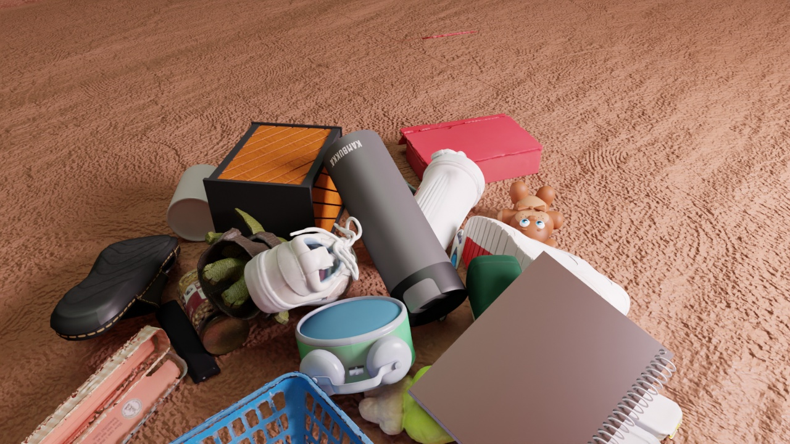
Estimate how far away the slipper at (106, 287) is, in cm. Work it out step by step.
Edges: (51, 313), (177, 258)
Actual span across the line of sight ≈ 17.1 cm
Span in pixels = √((177 − 51)² + (313 − 258)²) = 137 px
Focal length ≈ 570 px
Distance = focal length × actual span ÷ span in pixels = 570 × 17.1 ÷ 137 = 71.1 cm
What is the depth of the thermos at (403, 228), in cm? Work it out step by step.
Edges: (345, 135), (443, 317)
Actual span across the line of sight ≈ 25.4 cm
Span in pixels = √((443 − 345)² + (317 − 135)²) = 207 px
Distance = focal length × actual span ÷ span in pixels = 570 × 25.4 ÷ 207 = 69.9 cm
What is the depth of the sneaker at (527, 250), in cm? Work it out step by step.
Edges: (460, 243), (628, 294)
Actual span across the line of sight ≈ 22.2 cm
Span in pixels = √((628 − 460)² + (294 − 243)²) = 176 px
Distance = focal length × actual span ÷ span in pixels = 570 × 22.2 ÷ 176 = 71.9 cm
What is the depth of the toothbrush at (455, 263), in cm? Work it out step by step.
Edges: (461, 228), (441, 321)
Actual span across the line of sight ≈ 12.8 cm
Span in pixels = √((461 − 441)² + (321 − 228)²) = 95 px
Distance = focal length × actual span ÷ span in pixels = 570 × 12.8 ÷ 95 = 76.8 cm
